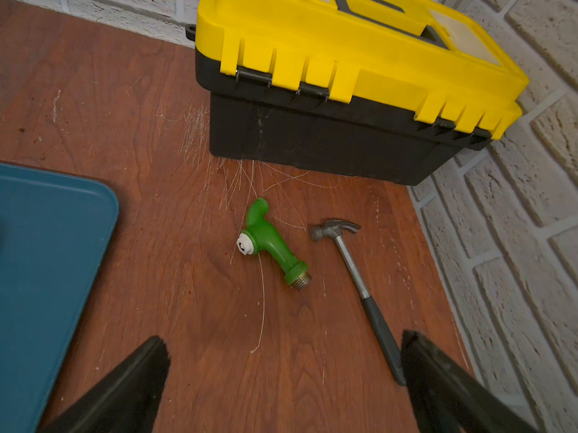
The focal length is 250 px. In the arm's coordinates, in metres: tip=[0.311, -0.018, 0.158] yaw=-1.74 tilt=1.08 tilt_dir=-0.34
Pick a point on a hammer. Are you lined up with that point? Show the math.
Hammer: pixel (350, 259)
Going straight down, the gripper lands at: (236, 369)
Gap right in the picture ≈ 0.117 m
Gap up in the picture ≈ 0.105 m
Picture right, in the arm's axes = (cos(yaw), sin(yaw)) = (cos(-1.74), sin(-1.74)) = (-0.168, -0.986)
Picture up, in the arm's axes = (-sin(yaw), cos(yaw)) = (0.986, -0.168)
Move = gap right * picture right + gap up * picture up = 0.117 * (-0.168, -0.986) + 0.105 * (0.986, -0.168) = (0.084, -0.133) m
New position = tip + move = (0.311, -0.018) + (0.084, -0.133) = (0.395, -0.151) m
Distance to move = sqrt(0.084^2 + (-0.133)^2) = 0.157 m
Lined up (within 0.02 m)? 0.157 >= 0.02, so no
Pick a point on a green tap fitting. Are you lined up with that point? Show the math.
Green tap fitting: pixel (270, 245)
Going straight down, the gripper lands at: (236, 369)
Gap right in the picture ≈ 0.017 m
Gap up in the picture ≈ 0.100 m
Picture right, in the arm's axes = (cos(yaw), sin(yaw)) = (cos(-1.74), sin(-1.74)) = (-0.168, -0.986)
Picture up, in the arm's axes = (-sin(yaw), cos(yaw)) = (0.986, -0.168)
Move = gap right * picture right + gap up * picture up = 0.017 * (-0.168, -0.986) + 0.100 * (0.986, -0.168) = (0.096, -0.034) m
New position = tip + move = (0.311, -0.018) + (0.096, -0.034) = (0.407, -0.052) m
Distance to move = sqrt(0.096^2 + (-0.034)^2) = 0.102 m
Lined up (within 0.02 m)? 0.102 >= 0.02, so no
